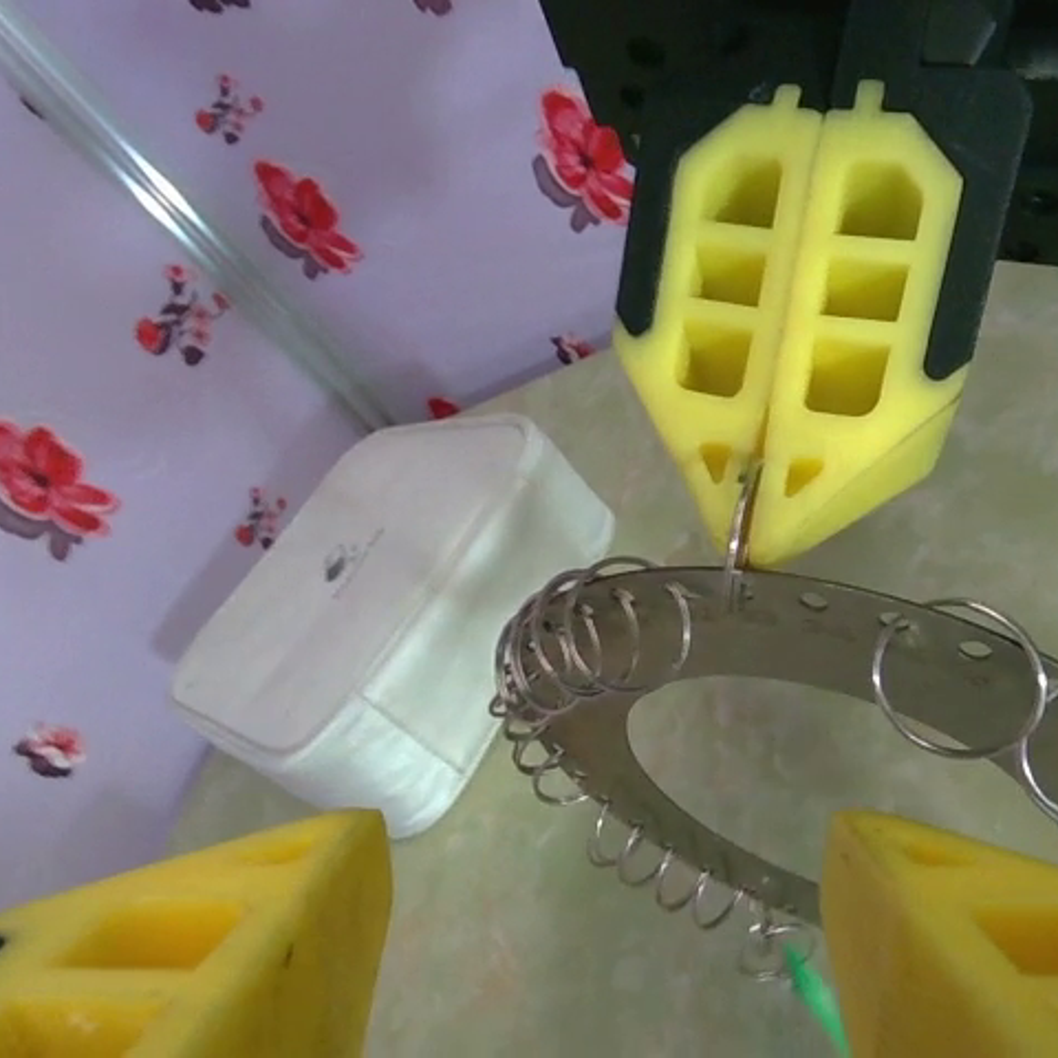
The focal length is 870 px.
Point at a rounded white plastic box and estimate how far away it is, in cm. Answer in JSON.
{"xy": [340, 673], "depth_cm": 46.2}
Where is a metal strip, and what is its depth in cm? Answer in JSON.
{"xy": [175, 214], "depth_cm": 78.9}
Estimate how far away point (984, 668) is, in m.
0.125
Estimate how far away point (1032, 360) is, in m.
0.458
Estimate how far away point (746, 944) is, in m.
0.337
